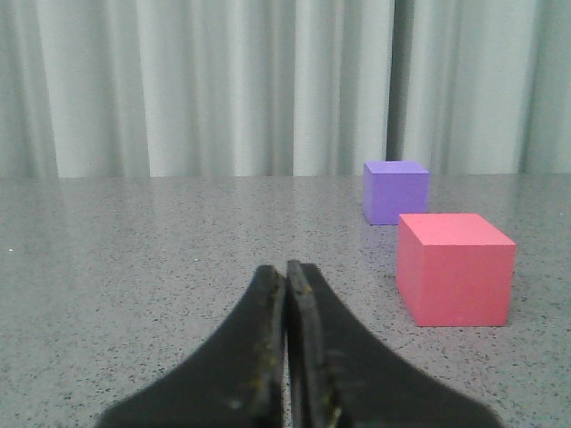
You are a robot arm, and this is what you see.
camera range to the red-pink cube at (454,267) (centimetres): 29.6
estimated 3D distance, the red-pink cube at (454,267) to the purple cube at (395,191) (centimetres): 19.7
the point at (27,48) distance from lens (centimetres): 68.3
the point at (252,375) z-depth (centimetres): 6.8
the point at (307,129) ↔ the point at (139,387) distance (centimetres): 51.1
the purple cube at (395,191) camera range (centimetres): 48.4
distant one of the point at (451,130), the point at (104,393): point at (451,130)
